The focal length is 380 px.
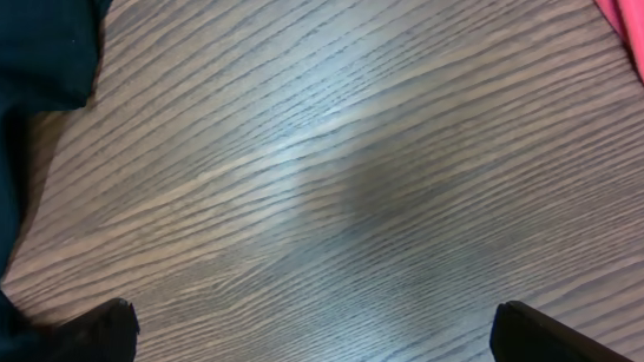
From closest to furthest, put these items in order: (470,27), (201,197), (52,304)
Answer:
(470,27), (201,197), (52,304)

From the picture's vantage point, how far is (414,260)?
0.26 metres

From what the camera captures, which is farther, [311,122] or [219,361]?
[219,361]

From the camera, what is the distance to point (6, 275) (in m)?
0.28

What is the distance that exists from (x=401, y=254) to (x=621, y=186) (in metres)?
0.14

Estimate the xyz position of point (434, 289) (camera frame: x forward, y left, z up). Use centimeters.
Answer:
(25.6, -7.5, -7.2)

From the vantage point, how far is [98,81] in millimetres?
255

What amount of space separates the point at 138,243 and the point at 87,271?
0.05 metres

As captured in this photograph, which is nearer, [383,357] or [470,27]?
[470,27]

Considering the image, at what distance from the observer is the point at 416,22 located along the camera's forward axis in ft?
0.77

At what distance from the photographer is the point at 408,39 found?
23.6cm

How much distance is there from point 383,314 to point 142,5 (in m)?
0.26

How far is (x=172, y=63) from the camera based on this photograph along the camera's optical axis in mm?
249

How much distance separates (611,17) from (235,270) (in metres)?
0.28

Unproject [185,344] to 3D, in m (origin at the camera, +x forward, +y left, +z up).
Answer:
(0.277, 0.100, -0.120)

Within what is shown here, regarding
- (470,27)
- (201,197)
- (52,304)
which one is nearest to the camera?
(470,27)

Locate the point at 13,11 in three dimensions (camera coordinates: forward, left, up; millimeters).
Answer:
(251, 208, 115)

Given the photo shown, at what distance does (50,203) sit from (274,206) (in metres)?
0.17

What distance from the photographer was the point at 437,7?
232 mm

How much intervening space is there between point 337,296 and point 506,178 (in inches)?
5.28

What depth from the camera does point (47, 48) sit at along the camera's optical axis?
25.3 cm

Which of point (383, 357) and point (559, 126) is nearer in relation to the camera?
point (559, 126)

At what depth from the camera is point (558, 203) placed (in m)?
0.24
